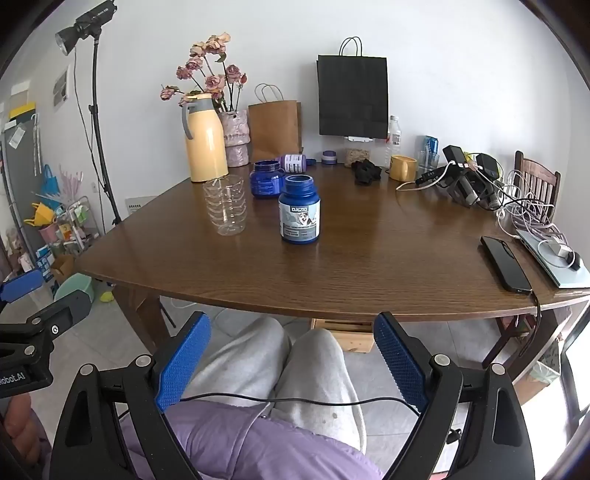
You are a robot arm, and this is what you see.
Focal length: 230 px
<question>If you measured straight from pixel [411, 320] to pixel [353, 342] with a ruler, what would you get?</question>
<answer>Just about 0.771 m.</answer>
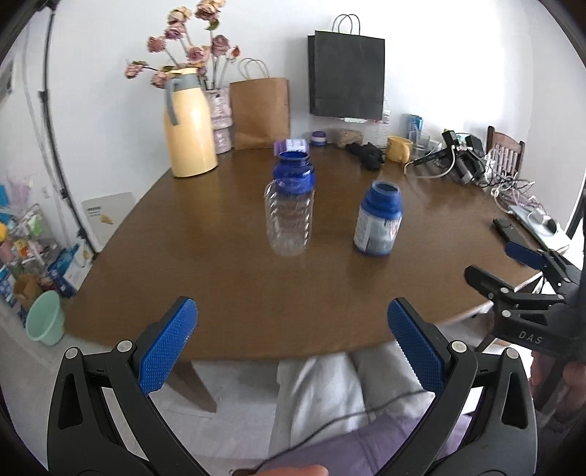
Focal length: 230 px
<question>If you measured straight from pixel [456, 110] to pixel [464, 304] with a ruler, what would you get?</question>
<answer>Just about 1.021 m.</answer>
